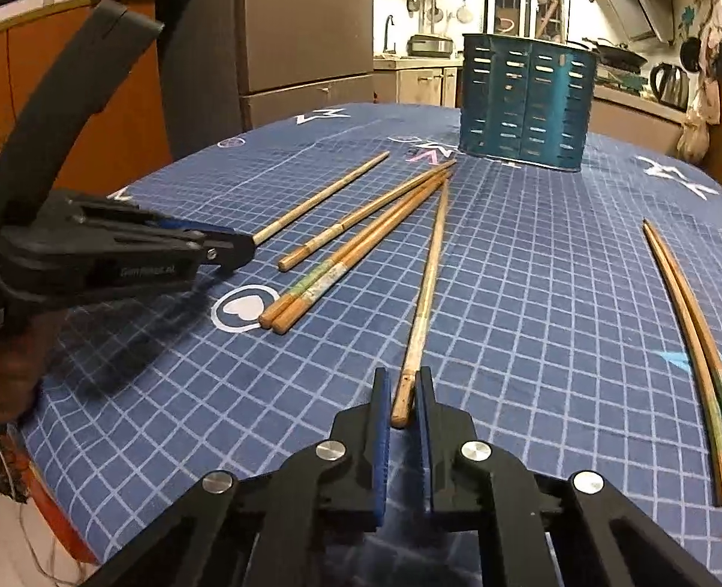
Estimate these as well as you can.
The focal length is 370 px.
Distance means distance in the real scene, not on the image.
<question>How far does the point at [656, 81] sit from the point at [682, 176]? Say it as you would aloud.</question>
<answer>forty-nine inches</answer>
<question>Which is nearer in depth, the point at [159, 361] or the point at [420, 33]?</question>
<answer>the point at [159, 361]</answer>
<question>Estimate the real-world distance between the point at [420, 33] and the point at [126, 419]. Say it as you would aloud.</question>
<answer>one hundred thirty-four inches</answer>
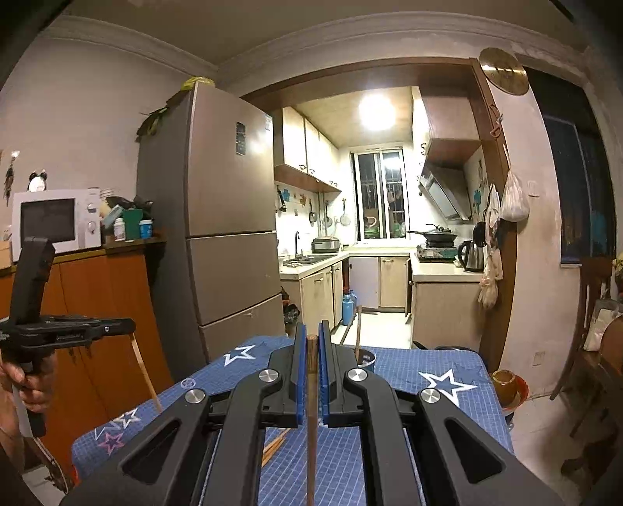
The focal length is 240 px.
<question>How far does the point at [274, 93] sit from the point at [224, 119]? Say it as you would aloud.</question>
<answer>twenty-eight inches</answer>
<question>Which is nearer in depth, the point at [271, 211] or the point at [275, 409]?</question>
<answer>the point at [275, 409]</answer>
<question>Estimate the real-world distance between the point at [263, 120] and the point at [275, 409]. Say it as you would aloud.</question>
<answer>fifty-five inches</answer>
